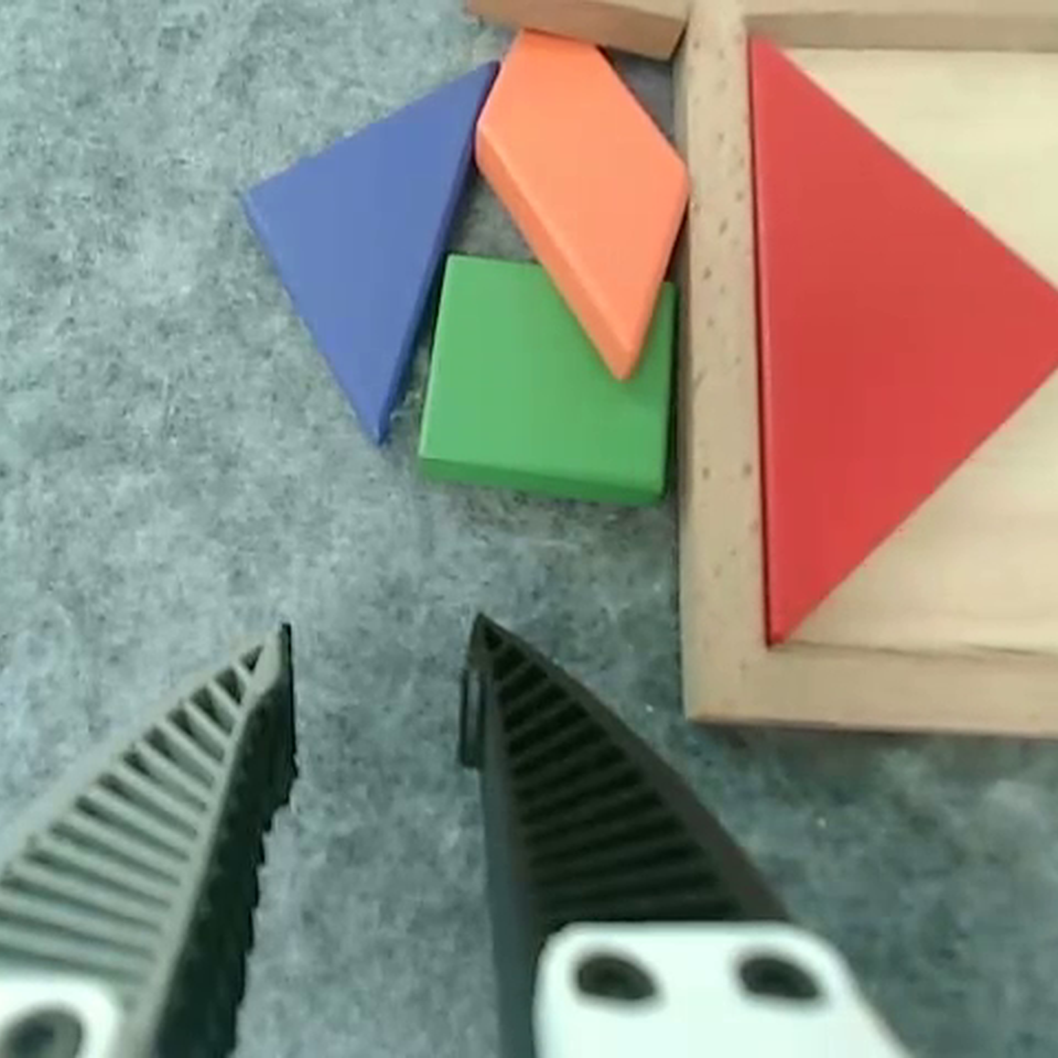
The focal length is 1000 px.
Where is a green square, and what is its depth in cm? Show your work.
Pixel: (549, 397)
Edges: (430, 364), (670, 398)
Span in pixels = √((670 - 430)² + (398 - 364)²) = 242 px
Real span ≈ 3.4 cm
Distance = focal length × real span / span in pixels = 1000 × 3.4 / 242 = 14.0 cm
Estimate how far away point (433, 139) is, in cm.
15.3
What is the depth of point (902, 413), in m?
0.133
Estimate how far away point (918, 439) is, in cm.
13.2
